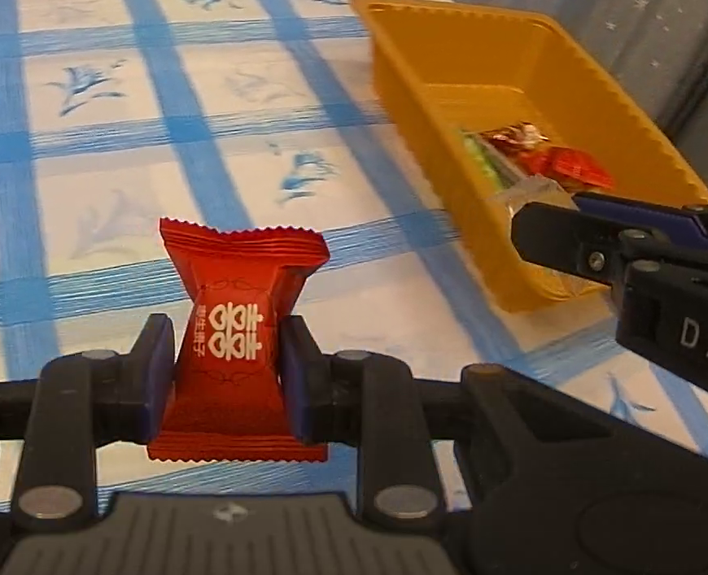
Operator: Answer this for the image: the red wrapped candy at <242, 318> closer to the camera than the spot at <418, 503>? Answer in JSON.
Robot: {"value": false}
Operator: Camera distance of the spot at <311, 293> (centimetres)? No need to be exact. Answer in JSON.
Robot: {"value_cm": 32}
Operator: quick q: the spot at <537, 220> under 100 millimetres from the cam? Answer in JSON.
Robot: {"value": false}
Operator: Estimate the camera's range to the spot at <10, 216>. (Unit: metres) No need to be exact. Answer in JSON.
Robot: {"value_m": 0.29}
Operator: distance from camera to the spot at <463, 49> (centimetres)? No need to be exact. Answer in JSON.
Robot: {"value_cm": 47}
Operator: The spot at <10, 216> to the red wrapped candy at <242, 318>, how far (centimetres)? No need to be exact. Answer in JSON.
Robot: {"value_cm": 22}
